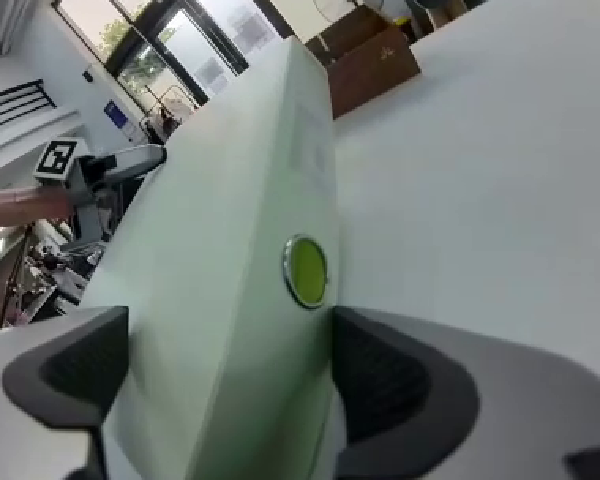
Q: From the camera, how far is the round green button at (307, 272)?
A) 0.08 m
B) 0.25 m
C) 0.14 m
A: A
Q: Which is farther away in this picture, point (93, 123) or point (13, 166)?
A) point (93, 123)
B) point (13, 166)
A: A
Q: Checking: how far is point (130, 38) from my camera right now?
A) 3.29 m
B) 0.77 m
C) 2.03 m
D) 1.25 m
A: C
